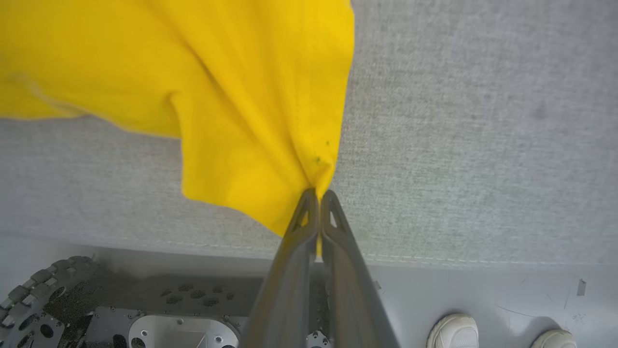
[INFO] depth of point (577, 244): 11.8 cm.
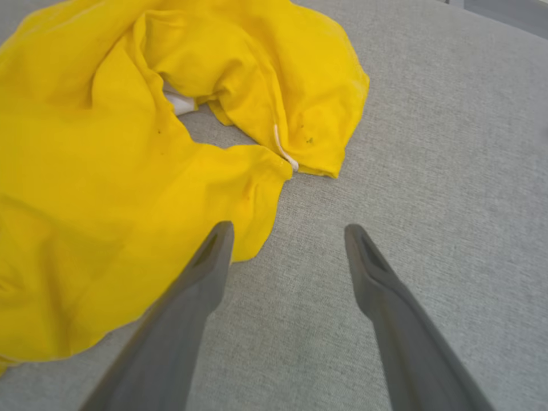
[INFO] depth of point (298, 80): 17.3 cm.
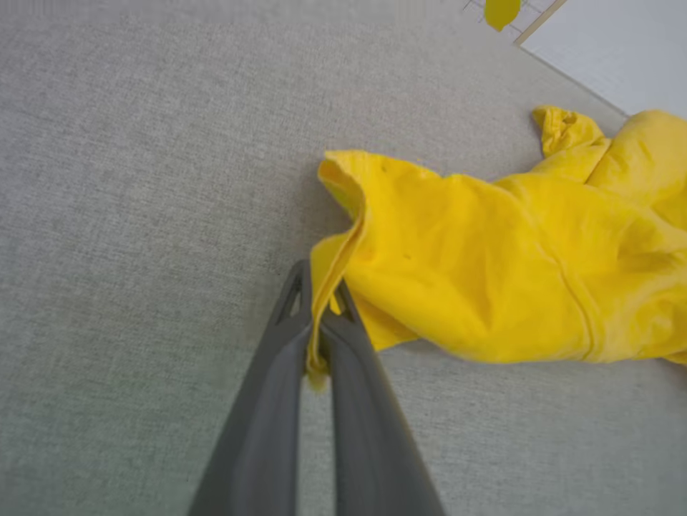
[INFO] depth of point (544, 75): 32.0 cm.
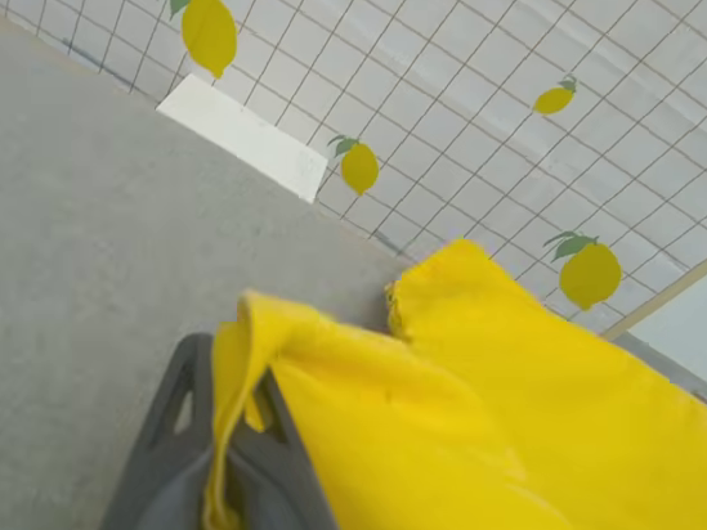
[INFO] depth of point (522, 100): 79.9 cm.
